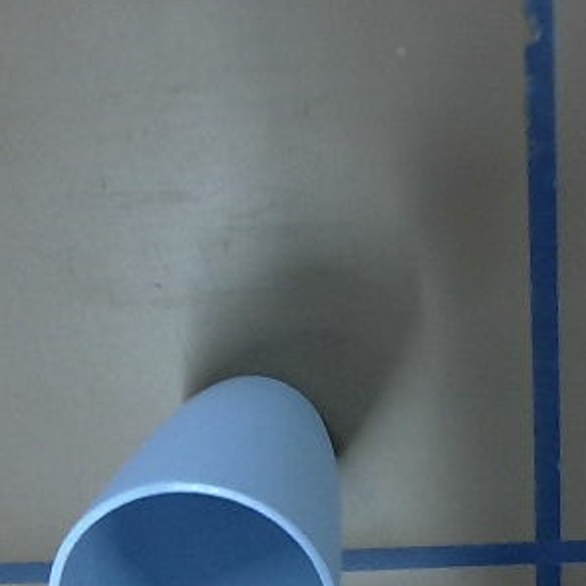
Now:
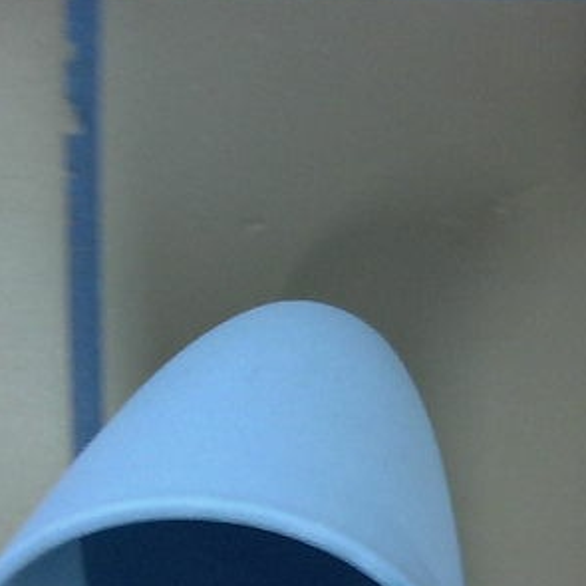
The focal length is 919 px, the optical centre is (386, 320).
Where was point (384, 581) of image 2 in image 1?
moved
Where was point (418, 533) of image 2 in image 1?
moved
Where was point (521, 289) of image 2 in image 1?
out of view
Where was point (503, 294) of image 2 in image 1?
out of view
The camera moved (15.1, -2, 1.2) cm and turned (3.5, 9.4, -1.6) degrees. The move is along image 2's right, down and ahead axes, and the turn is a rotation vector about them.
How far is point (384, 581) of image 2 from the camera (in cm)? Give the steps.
Match in image 1: it moved, so can't triangulate
Depth by eye ≈ 12.9 cm
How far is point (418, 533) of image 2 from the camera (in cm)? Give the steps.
Match in image 1: it moved, so can't triangulate
Depth by eye ≈ 14.2 cm
